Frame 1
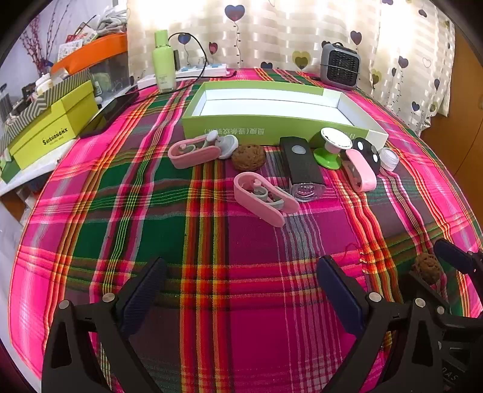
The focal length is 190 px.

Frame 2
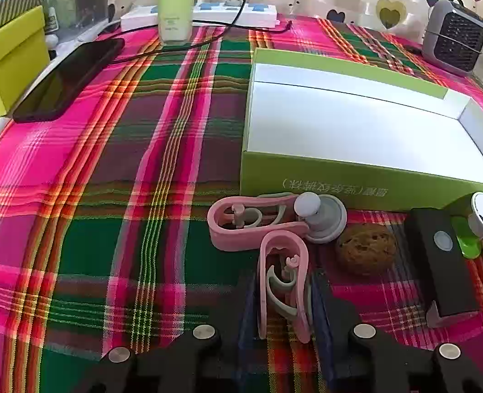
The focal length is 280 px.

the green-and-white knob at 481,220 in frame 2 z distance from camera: 11.5 cm.
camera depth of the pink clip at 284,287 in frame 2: 11.7 cm.
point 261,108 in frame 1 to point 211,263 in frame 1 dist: 23.2 cm.
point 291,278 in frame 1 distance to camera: 10.8 cm.
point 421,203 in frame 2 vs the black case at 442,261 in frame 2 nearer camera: The black case at 442,261 in frame 2.
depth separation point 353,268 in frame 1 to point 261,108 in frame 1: 14.2 cm.
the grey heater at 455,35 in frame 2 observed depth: 31.5 cm.
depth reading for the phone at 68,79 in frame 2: 24.4 cm.
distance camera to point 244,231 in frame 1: 12.8 cm.
